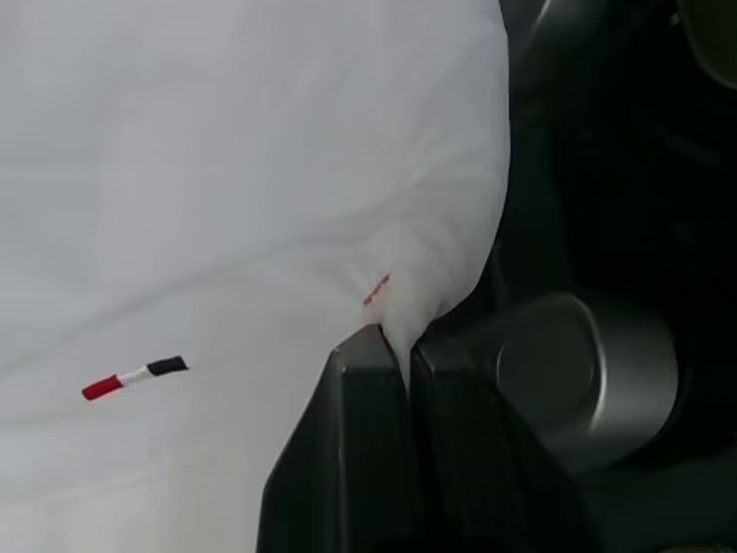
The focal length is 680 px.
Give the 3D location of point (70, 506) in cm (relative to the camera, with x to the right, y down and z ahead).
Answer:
(-7.2, 5.5, 15.4)

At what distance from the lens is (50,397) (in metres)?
0.164

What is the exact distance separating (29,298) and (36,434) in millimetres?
36

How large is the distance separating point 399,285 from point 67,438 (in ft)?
0.365

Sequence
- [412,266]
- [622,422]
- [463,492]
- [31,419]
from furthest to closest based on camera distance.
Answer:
[622,422]
[31,419]
[412,266]
[463,492]

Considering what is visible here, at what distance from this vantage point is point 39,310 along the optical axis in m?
0.170

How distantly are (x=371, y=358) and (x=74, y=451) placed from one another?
113mm

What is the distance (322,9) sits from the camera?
164 millimetres

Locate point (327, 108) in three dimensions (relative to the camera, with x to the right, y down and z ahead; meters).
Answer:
(-0.010, -0.039, 0.158)

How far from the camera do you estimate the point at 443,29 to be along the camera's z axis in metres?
0.130

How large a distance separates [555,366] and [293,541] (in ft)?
0.969

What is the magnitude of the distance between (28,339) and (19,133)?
0.063 meters

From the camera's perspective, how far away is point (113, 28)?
0.194 meters

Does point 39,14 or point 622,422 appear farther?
point 622,422

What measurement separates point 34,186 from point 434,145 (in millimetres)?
125

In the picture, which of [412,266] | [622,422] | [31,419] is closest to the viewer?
[412,266]

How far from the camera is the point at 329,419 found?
0.071m

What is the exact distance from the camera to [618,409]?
329 millimetres

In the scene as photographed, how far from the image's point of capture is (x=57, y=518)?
6.07 inches

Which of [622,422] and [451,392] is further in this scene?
[622,422]

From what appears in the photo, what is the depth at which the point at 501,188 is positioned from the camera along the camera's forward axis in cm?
10.7

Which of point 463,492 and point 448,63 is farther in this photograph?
point 448,63

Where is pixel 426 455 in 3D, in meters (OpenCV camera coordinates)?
(0.006, 0.018, 0.068)
